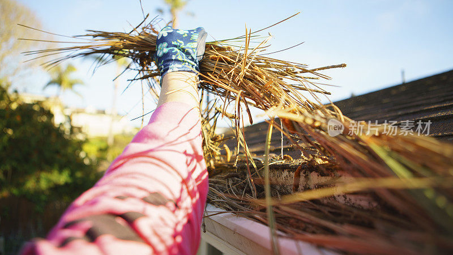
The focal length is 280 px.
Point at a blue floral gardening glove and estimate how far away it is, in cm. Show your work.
Position in the image: (179, 50)
Edge pixels: (156, 63), (206, 34)
Span in the image = sqrt((206 - 156)^2 + (63 - 34)^2) = 58 px
Actual span ≈ 11.0 cm
Distance = focal length * actual span / span in the image = 280 * 11.0 / 58 = 53.1 cm
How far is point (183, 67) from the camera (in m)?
0.515
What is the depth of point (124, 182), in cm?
42.8
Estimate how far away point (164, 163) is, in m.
0.443
